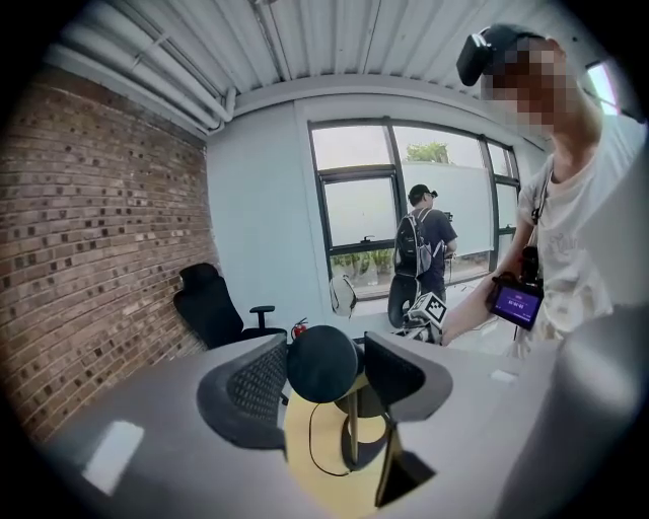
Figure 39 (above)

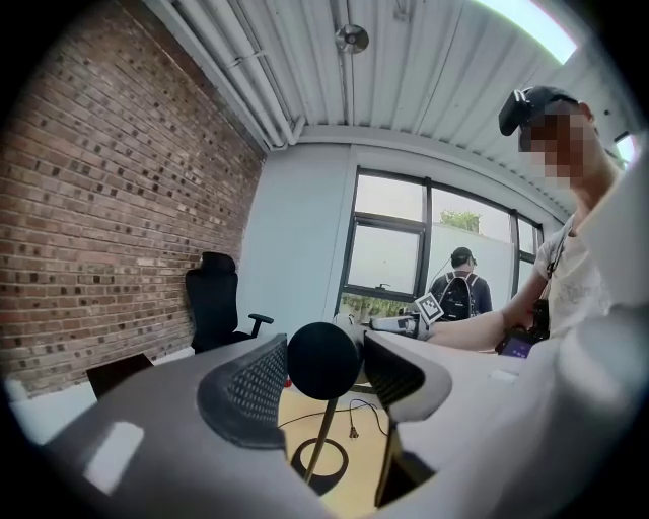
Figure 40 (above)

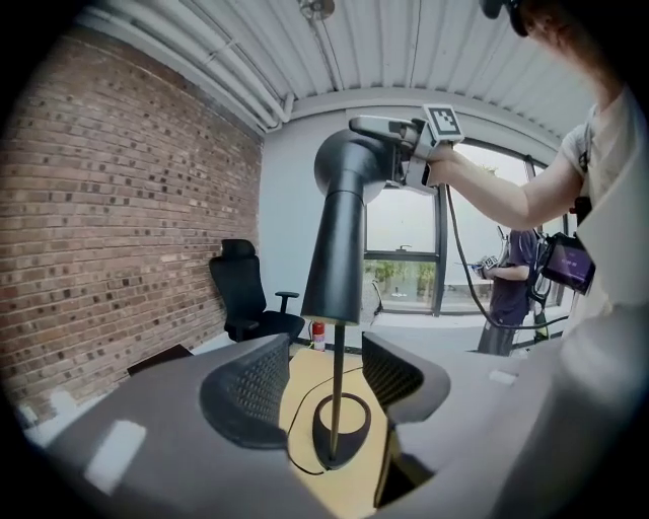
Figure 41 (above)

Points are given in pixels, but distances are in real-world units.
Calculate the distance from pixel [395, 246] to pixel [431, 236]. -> roughly 0.43 m
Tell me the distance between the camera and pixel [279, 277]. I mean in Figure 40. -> That's 1.57 m.
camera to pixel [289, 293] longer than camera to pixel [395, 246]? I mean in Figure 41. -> No
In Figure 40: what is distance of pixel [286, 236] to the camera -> I'd estimate 1.59 m.
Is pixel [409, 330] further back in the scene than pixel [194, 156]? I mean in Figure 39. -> No
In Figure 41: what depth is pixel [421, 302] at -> 1.61 m from the camera.
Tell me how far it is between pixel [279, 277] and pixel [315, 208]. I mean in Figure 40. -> The distance is about 0.83 m.
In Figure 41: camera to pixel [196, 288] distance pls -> Depth: 0.99 m.
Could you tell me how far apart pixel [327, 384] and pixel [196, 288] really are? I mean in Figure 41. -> About 1.18 m apart.
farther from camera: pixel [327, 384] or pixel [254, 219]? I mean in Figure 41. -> Pixel [254, 219] is the more distant one.
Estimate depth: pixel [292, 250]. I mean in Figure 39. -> Depth: 1.47 m.
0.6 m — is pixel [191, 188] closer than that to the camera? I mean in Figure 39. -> No
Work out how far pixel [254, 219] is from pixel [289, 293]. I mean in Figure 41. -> Close to 0.95 m.
